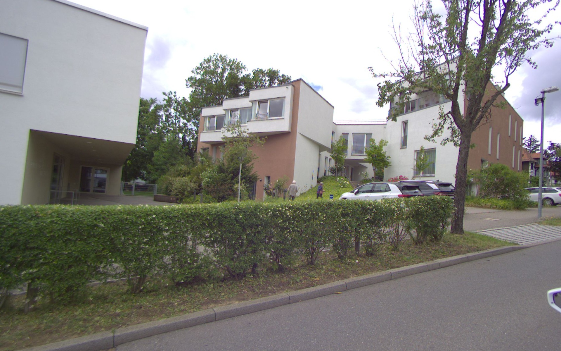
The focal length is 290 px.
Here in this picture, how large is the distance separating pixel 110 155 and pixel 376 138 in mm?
26860

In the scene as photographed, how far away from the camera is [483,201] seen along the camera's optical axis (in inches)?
727

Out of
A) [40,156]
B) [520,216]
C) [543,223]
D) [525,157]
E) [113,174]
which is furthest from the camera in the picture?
[525,157]

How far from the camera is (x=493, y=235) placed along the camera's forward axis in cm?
771

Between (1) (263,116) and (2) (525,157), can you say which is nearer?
(1) (263,116)

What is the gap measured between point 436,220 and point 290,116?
17035 mm

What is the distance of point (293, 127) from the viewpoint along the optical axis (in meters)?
22.4

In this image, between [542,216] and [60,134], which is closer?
[60,134]

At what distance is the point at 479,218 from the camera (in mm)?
12447

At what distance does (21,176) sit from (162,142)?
27.2m

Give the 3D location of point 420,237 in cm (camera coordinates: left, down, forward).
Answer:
(-325, 136, 680)

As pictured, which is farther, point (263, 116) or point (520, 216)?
point (263, 116)

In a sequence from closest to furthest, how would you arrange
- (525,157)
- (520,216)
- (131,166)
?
(520,216) < (131,166) < (525,157)

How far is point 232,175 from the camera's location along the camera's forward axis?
64.9 feet

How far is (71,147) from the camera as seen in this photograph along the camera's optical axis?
55.1 feet

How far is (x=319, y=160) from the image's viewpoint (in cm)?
3192

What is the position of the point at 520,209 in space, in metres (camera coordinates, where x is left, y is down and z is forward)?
(-13.73, 1.78, 16.62)

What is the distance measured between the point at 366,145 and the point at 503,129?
53.5 ft

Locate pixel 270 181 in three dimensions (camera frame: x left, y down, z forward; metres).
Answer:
(1.03, 0.34, 23.90)

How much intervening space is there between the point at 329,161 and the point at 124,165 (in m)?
32.2

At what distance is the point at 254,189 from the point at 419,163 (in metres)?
13.9

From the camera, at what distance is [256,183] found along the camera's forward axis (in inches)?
997

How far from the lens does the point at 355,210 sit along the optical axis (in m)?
5.61
